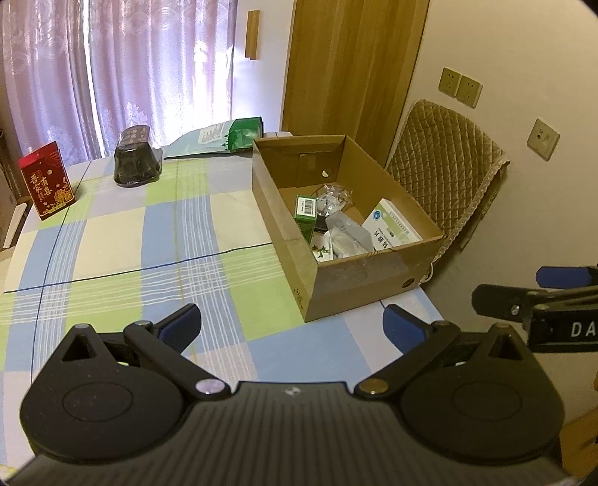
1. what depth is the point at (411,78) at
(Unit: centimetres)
86.3
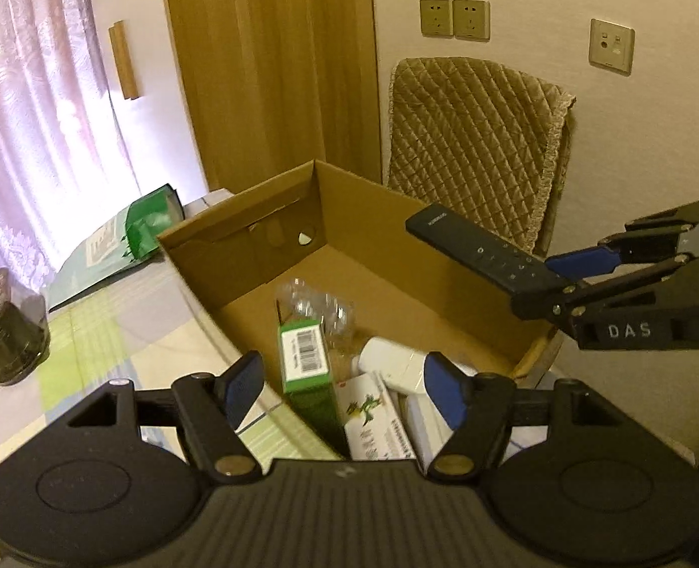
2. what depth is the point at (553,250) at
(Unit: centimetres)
75.2
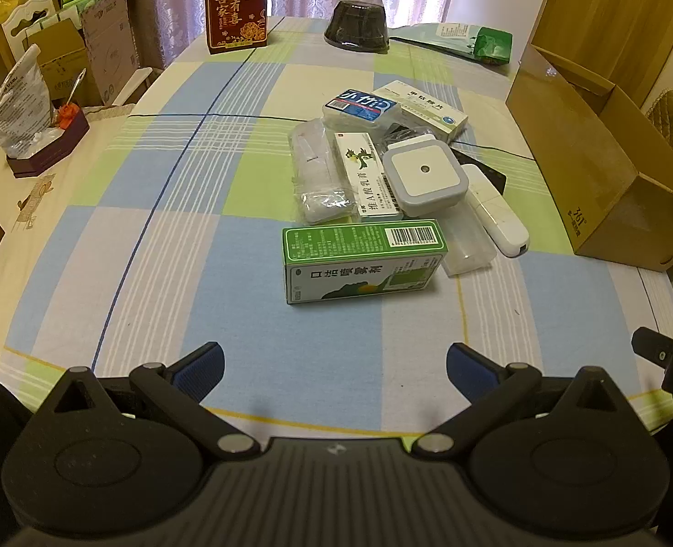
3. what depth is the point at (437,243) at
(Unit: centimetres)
23.3
